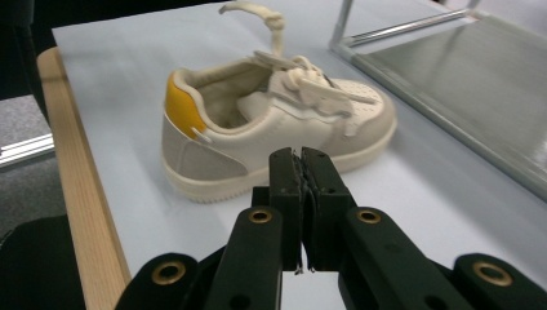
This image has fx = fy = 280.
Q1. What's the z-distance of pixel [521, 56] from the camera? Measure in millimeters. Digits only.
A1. 324

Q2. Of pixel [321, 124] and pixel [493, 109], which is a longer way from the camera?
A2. pixel [493, 109]

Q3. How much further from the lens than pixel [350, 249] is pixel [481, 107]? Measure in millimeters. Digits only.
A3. 190

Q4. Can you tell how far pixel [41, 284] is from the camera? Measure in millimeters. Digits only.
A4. 188

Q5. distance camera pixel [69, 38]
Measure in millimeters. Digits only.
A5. 292

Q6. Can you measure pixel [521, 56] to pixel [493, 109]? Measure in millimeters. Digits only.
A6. 134

